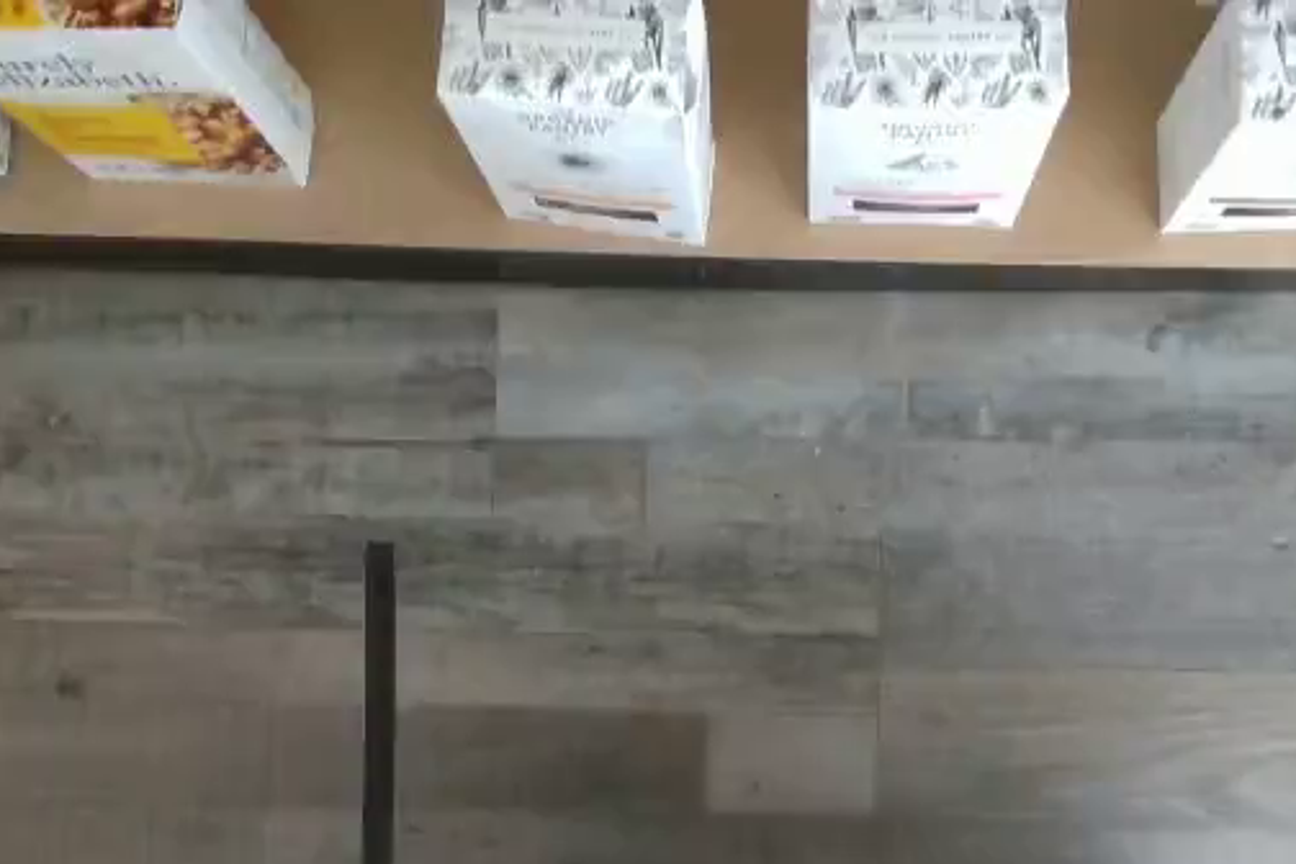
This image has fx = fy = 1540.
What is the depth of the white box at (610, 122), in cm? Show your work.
Real size ≈ 12.8 cm
Opposite edges: (453, 122), (711, 122)
Size in pixels = 711 − 453 = 258 px
Distance = focal length × real size / size in pixels = 1540 × 12.8 / 258 = 76.4 cm
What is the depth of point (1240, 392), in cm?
96.6
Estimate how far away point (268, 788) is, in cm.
97.7
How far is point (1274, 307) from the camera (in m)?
0.97
